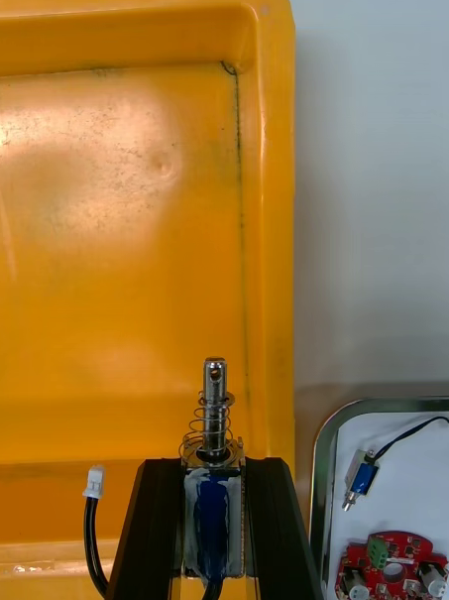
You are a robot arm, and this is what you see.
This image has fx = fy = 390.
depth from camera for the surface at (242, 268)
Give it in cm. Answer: Roughly 25.7 cm
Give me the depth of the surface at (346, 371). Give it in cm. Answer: Roughly 28.4 cm
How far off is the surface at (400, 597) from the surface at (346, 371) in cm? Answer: Roughly 21.3 cm
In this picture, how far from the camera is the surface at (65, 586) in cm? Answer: Roughly 33.8 cm
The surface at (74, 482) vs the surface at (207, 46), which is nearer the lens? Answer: The surface at (207, 46)
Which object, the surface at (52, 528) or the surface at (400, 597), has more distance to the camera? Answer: The surface at (400, 597)
